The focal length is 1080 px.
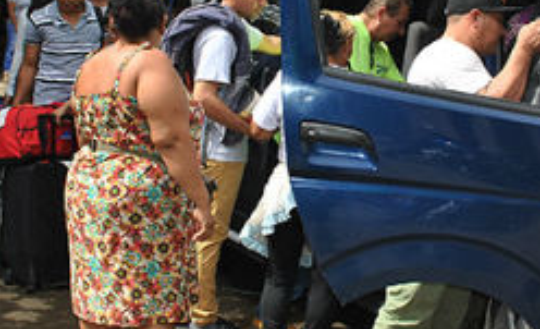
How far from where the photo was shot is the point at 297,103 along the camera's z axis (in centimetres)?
376

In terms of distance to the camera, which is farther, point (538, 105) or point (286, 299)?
point (286, 299)

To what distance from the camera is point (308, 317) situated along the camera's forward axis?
481cm

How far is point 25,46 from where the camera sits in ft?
22.1

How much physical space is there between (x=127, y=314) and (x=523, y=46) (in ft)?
5.72

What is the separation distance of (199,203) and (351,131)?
690 mm

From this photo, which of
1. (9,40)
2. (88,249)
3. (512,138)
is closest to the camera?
(512,138)

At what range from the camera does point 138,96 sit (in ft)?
12.8

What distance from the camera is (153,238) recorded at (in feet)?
13.3

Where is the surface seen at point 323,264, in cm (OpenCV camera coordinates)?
(18, 34, 373)

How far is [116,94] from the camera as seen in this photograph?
13.0 feet

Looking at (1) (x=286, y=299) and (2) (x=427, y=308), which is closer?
(2) (x=427, y=308)

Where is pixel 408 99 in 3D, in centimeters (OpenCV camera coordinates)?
(47, -22, 363)

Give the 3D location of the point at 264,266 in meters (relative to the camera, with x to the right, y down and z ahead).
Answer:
(-0.03, 0.63, 6.68)

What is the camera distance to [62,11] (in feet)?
21.8

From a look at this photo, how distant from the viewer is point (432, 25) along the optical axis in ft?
17.1

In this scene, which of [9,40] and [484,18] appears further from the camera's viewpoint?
[9,40]

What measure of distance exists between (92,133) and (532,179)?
5.36ft

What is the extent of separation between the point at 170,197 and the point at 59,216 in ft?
6.77

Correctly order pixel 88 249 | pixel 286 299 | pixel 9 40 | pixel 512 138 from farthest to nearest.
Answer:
pixel 9 40 → pixel 286 299 → pixel 88 249 → pixel 512 138

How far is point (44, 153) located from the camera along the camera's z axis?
5689 millimetres

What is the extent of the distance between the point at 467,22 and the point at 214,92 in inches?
49.6

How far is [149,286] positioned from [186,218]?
0.29m
